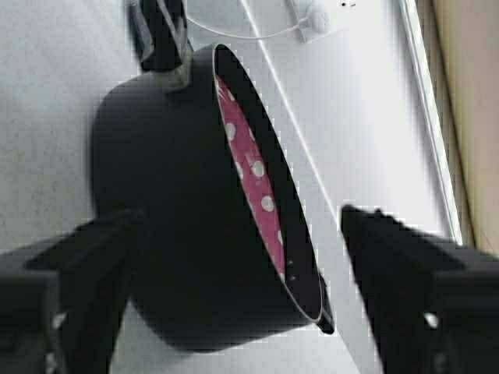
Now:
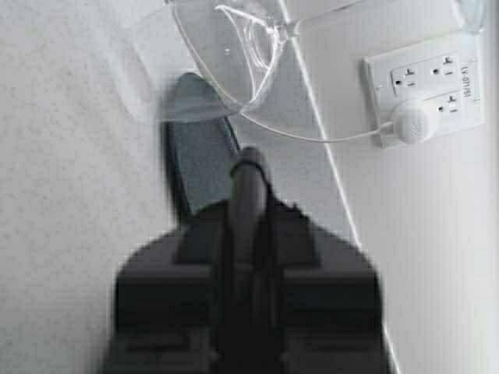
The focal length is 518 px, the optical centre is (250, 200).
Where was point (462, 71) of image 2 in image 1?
out of view
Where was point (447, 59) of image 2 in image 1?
out of view
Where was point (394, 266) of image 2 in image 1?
[323, 139]
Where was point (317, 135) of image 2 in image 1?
[251, 34]
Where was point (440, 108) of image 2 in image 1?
[343, 4]
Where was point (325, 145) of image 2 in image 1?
[259, 42]
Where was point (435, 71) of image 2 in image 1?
out of view
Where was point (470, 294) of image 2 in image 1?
[386, 160]
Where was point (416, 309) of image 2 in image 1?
[345, 175]
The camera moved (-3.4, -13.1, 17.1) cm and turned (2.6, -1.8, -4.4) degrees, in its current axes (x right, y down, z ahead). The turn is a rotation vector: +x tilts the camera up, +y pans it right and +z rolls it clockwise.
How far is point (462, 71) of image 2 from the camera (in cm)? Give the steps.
Same point in image 1: out of view, so can't triangulate
Estimated depth: about 53.2 cm
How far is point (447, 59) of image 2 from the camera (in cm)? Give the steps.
Same point in image 1: out of view, so can't triangulate
Estimated depth: about 52.7 cm
